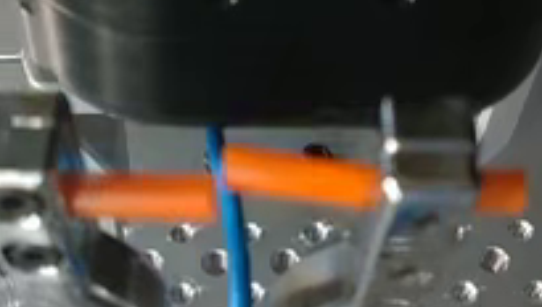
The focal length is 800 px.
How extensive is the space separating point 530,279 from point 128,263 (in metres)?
0.190

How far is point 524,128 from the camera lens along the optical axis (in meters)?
0.266

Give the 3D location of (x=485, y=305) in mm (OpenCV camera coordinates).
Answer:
(60, 43, 229)

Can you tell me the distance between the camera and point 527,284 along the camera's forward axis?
23.4cm

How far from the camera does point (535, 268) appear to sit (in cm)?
23.7

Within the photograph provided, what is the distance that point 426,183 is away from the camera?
4.8cm

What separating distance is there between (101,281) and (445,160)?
30mm

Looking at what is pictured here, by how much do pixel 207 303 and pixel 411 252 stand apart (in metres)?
0.176

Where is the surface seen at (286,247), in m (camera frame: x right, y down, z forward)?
(0.005, 0.028, 0.236)

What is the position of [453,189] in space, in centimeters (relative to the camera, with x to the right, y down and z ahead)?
(1.1, 0.2, 4.8)

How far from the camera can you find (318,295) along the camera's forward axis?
6.5cm

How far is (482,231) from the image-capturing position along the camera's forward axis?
0.799 feet

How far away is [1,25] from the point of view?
0.283 metres

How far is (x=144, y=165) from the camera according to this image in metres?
0.250

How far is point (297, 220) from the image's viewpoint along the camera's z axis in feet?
0.794

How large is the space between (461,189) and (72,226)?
0.088ft
